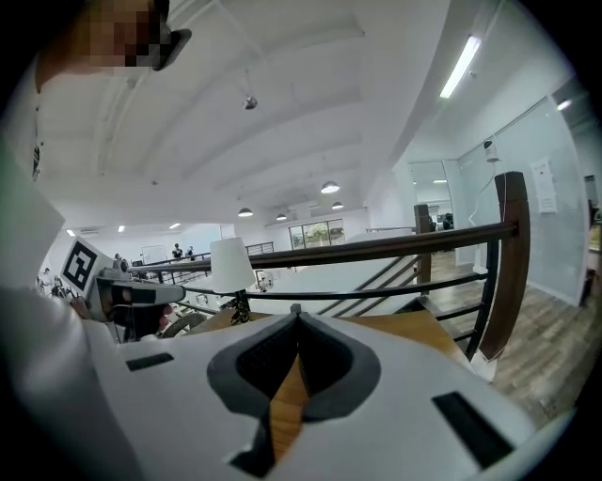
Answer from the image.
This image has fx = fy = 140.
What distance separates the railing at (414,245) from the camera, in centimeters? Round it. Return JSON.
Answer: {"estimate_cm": 48}
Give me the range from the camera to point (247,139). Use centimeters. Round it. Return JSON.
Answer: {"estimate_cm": 286}
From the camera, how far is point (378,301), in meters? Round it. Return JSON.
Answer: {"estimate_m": 1.83}
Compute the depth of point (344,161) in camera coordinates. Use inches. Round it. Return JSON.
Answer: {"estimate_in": 168}
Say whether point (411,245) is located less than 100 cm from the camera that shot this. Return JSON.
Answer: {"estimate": true}
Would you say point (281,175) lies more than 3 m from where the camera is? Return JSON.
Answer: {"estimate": true}
